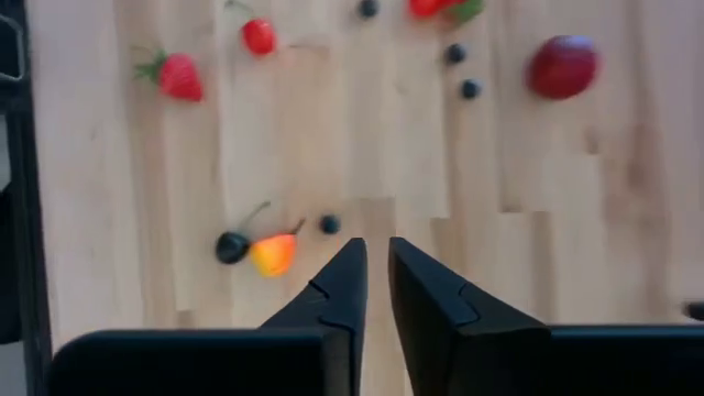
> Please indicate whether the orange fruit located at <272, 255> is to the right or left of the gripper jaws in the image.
left
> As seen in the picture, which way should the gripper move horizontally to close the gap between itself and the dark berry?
left
